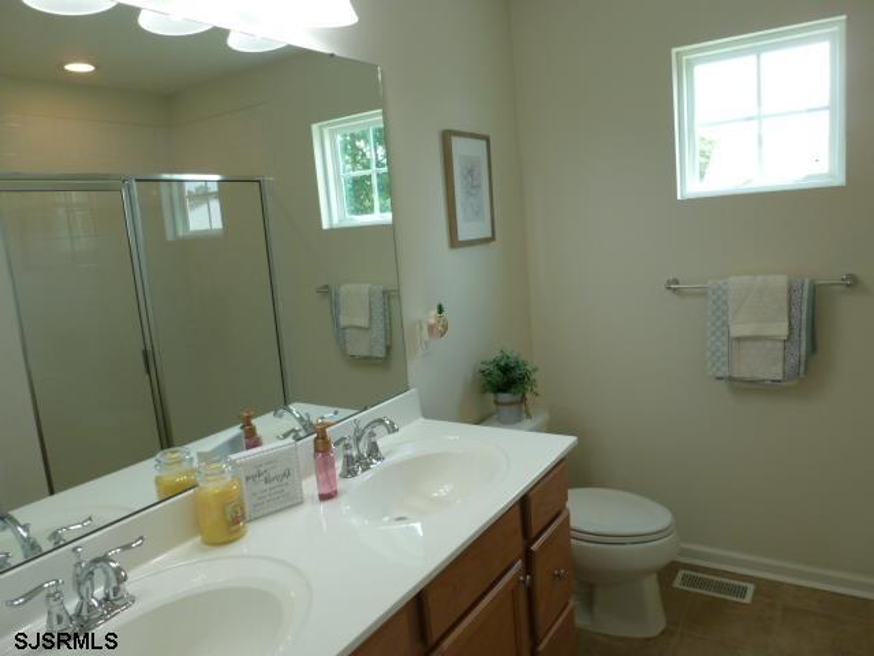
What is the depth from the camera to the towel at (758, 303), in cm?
227.7
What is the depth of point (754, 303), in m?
2.247
